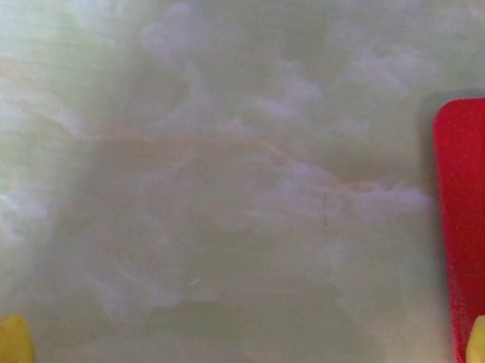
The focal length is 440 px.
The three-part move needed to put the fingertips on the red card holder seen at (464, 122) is 4.8 cm to the right, 3.4 cm up and 2.4 cm forward.
